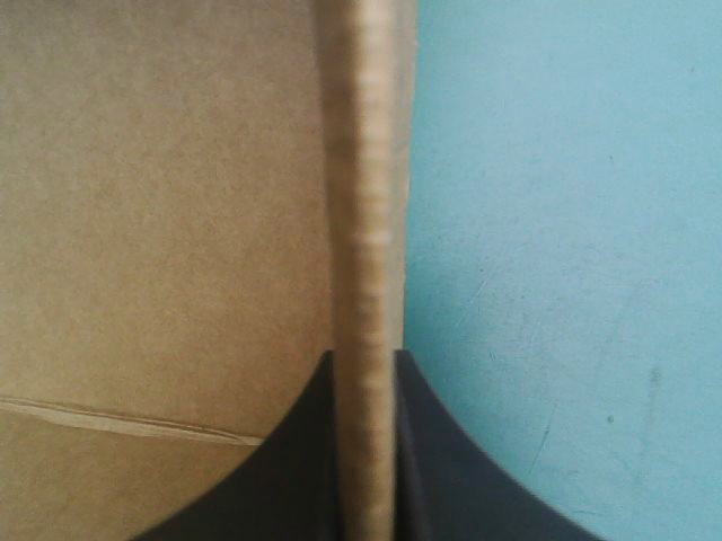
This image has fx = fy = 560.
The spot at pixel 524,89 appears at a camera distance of 411mm.
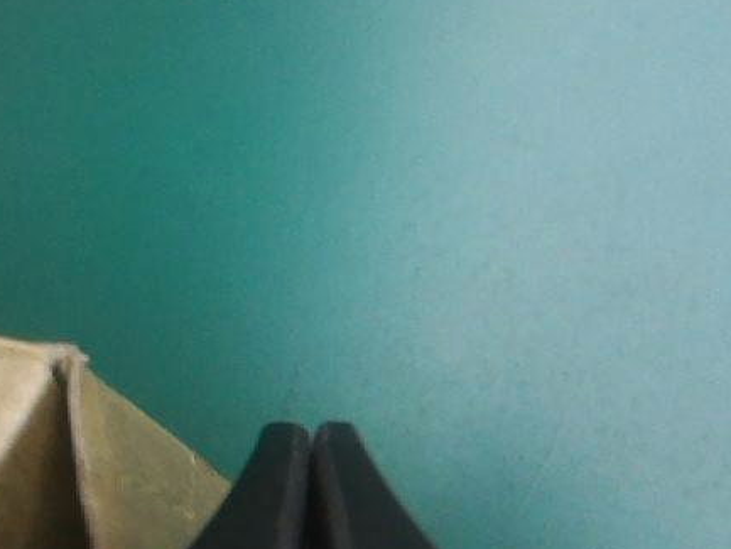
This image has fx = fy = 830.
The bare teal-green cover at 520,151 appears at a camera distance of 299mm.
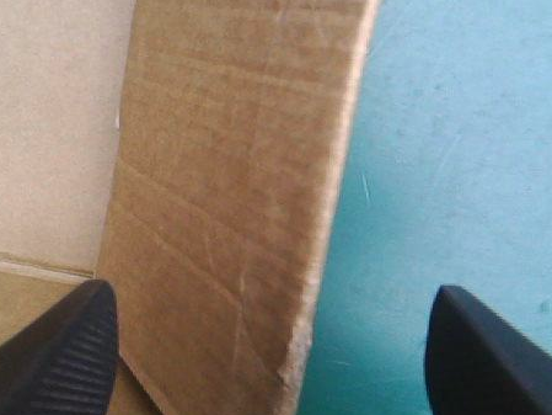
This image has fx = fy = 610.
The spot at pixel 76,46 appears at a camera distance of 207mm.
